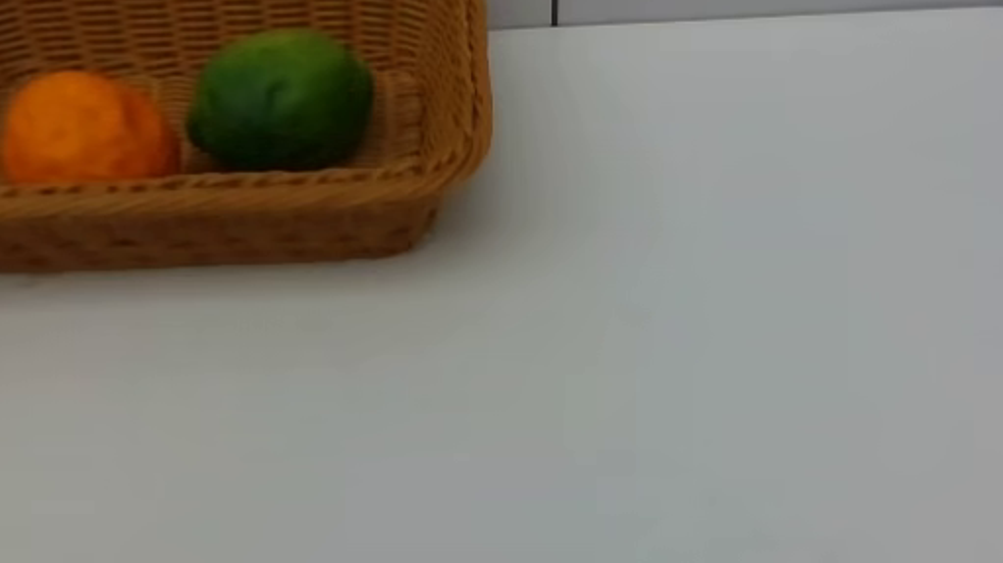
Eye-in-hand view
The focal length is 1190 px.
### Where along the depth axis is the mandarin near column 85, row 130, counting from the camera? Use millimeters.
Roughly 506 millimeters.

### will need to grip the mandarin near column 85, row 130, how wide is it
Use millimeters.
Roughly 69 millimeters.

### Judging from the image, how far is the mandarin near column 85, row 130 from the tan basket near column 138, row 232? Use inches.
Roughly 1.9 inches.

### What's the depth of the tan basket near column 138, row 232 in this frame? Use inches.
Roughly 20.5 inches.

